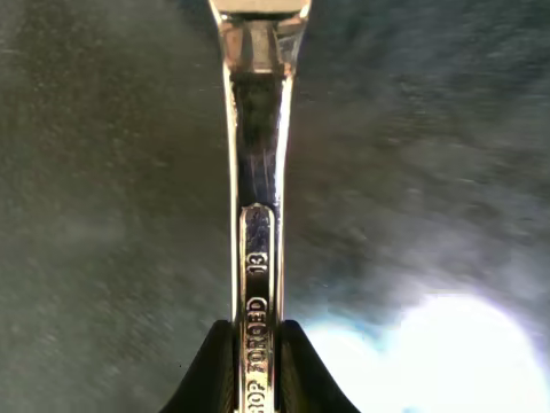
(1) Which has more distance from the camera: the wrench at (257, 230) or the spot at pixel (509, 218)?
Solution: the spot at pixel (509, 218)
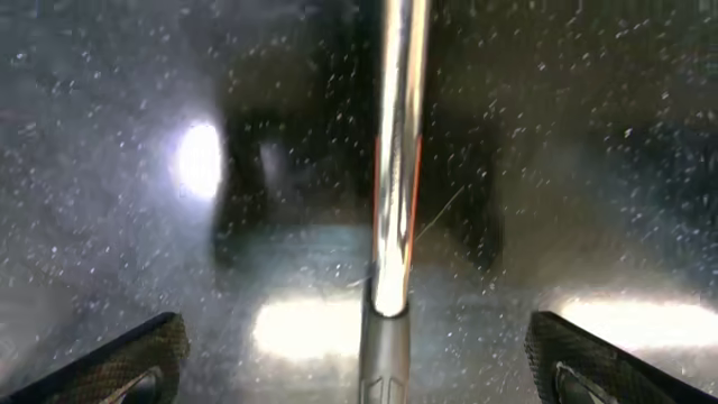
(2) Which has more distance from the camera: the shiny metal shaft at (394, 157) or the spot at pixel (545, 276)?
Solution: the spot at pixel (545, 276)
